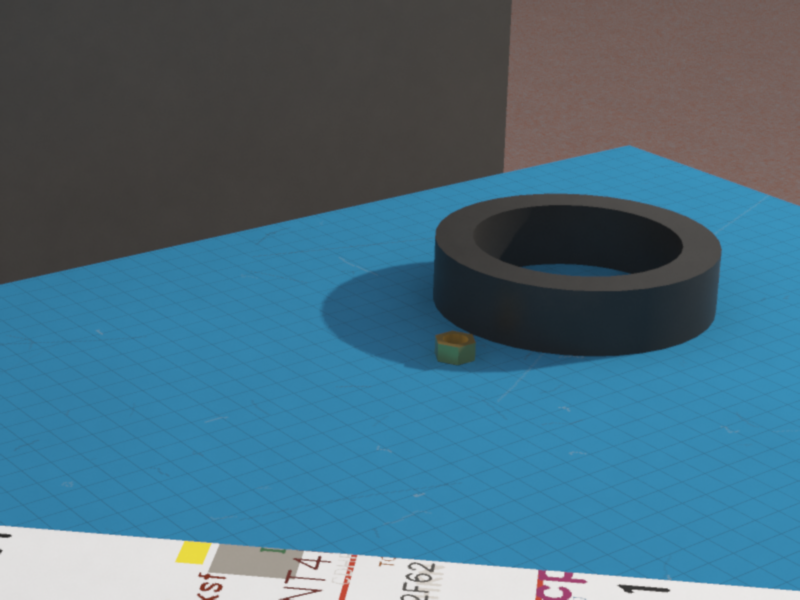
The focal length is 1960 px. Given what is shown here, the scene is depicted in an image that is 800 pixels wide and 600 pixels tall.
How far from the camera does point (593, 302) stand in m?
0.66

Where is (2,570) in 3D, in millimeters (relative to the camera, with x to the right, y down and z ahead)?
(-106, 72, 522)

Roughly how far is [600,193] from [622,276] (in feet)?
0.54

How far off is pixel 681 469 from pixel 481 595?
101 mm

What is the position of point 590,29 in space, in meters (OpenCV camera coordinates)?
(0.411, -0.583, 4.214)

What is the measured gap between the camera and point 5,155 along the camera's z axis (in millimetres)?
815

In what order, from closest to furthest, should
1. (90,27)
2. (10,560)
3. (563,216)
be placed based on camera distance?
(10,560), (563,216), (90,27)

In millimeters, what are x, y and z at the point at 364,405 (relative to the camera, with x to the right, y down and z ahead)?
(-11, 34, 627)

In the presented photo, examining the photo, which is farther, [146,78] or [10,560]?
[146,78]

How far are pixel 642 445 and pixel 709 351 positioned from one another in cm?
8.2

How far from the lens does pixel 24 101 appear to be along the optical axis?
0.81 m

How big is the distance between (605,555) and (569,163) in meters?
0.36

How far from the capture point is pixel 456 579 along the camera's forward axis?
20.64 inches

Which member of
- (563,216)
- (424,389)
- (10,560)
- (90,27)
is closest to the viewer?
(10,560)

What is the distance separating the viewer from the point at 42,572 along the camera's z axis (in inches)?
20.54

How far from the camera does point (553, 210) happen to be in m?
0.74

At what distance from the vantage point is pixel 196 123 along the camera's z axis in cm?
86.9

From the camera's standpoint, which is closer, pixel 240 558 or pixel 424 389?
pixel 240 558

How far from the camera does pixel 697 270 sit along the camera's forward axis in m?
0.68

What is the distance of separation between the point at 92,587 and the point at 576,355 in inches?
8.51

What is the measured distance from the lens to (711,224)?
0.80m

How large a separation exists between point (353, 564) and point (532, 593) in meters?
0.05
